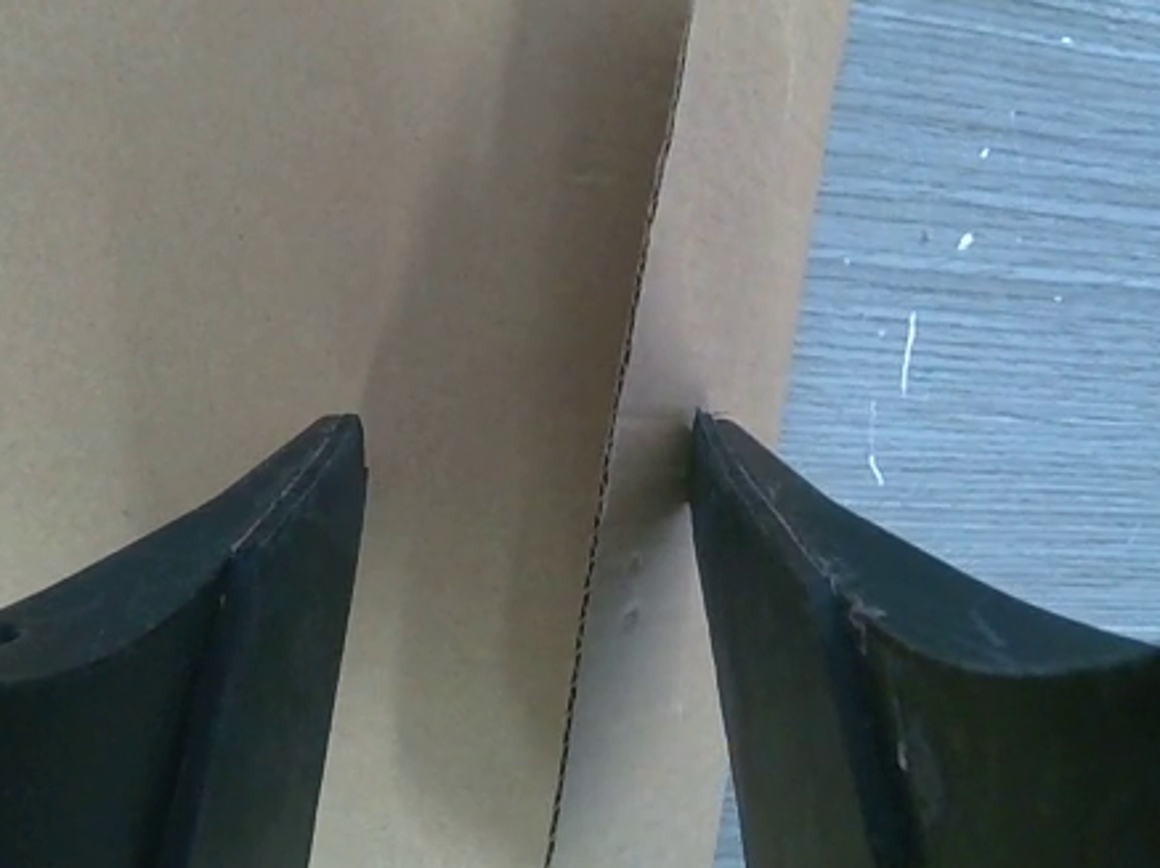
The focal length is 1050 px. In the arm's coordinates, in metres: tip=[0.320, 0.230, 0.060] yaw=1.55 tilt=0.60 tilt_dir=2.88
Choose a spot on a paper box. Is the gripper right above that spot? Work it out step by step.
Paper box: pixel (189, 33)
Going straight down, the gripper lands at: (482, 342)
Offset right in the picture ≈ -0.046 m
Offset up in the picture ≈ 0.054 m
Picture right, in the arm's axes = (cos(yaw), sin(yaw)) = (cos(1.55), sin(1.55)) = (0.021, 1.000)
Picture up, in the arm's axes = (-sin(yaw), cos(yaw)) = (-1.000, 0.021)
Move = offset right × picture right + offset up × picture up = -0.046 × (0.021, 1.000) + 0.054 × (-1.000, 0.021) = (-0.055, -0.045) m
New position = tip + move = (0.320, 0.230) + (-0.055, -0.045) = (0.265, 0.185) m
Length of the move = √((-0.055)² + (-0.045)²) = 0.071 m
Lined up (within 0.02 m)? 0.071 ≥ 0.02, so no
